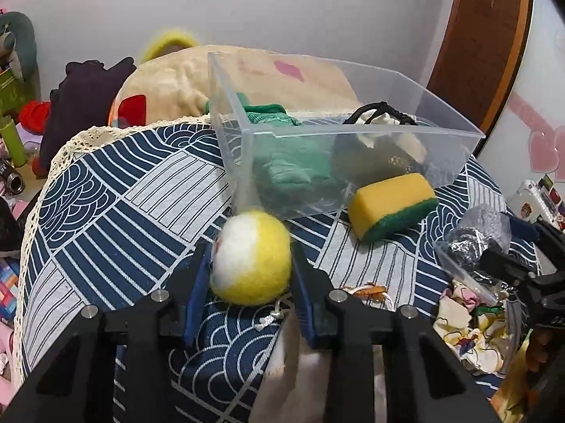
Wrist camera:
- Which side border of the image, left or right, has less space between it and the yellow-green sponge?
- right
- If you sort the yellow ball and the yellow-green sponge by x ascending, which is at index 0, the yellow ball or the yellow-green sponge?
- the yellow ball
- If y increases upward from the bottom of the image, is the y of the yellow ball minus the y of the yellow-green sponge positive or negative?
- negative
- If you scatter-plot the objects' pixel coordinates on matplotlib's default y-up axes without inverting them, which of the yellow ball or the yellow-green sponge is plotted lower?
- the yellow-green sponge
